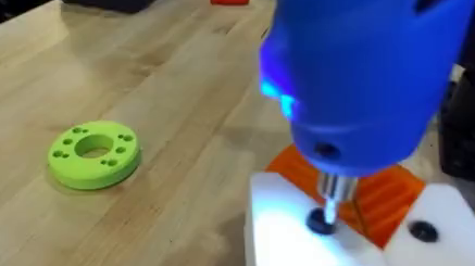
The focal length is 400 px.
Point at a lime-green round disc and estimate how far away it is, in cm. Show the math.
Pixel: (94, 157)
Edge pixels: (50, 168), (137, 143)
Span in pixels = sqrt((137 - 50)^2 + (168 - 143)^2) = 91 px
True span ≈ 8.5 cm
Depth = focal length * true span / span in pixels = 400 * 8.5 / 91 = 37.4 cm
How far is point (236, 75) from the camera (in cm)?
56.5
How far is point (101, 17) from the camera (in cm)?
70.9
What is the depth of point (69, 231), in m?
0.342
